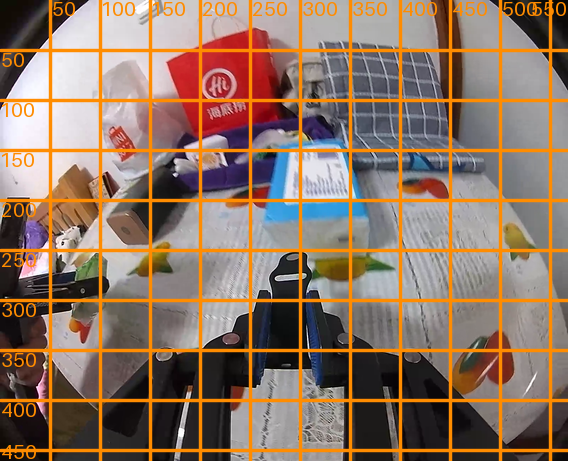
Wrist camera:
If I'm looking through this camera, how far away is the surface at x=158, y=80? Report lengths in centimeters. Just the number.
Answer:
43.4
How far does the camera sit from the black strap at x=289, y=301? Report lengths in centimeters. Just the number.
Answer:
12.3
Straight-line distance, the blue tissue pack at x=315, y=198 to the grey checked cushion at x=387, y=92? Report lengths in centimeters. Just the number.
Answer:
33.6
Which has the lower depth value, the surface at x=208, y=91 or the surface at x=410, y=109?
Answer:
surface at x=410, y=109
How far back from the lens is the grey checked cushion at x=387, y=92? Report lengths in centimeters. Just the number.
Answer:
32.5
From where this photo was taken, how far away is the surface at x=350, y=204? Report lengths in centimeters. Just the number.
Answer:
17.7
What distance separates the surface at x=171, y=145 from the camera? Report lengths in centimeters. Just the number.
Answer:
46.5
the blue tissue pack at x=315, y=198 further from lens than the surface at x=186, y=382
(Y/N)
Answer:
Y
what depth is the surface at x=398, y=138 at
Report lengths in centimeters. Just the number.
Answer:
35.1
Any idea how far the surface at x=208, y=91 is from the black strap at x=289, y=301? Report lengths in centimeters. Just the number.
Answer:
50.1
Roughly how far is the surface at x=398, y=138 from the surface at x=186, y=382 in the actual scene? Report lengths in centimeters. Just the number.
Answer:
45.7
